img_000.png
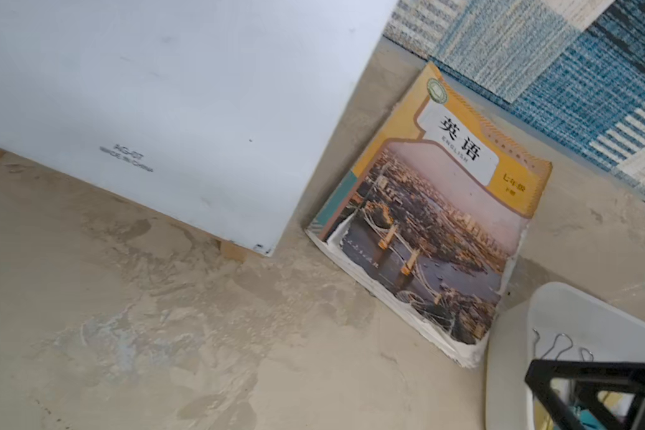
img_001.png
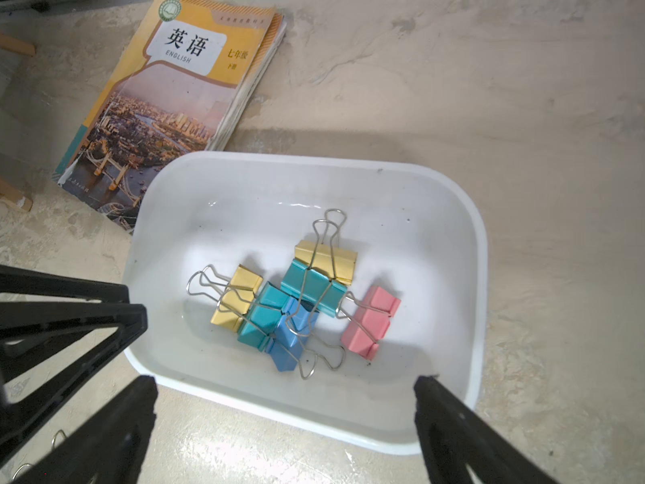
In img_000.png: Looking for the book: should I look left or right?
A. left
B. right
B.
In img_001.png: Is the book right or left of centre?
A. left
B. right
A.
